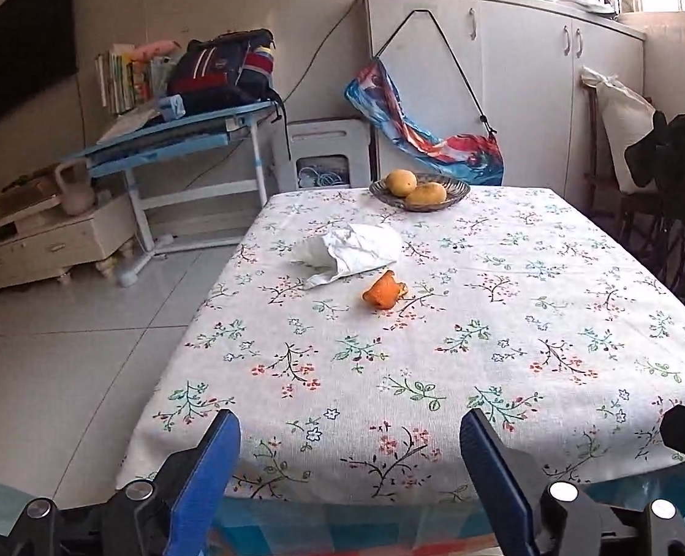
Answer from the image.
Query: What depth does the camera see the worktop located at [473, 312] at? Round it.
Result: approximately 12 in
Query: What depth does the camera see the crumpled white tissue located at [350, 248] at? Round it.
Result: approximately 15 in
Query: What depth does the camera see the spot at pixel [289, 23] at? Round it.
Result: approximately 51 in
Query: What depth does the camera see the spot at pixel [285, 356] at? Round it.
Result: approximately 11 in
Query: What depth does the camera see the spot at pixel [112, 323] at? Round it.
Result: approximately 45 in
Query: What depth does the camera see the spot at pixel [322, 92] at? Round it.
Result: approximately 57 in
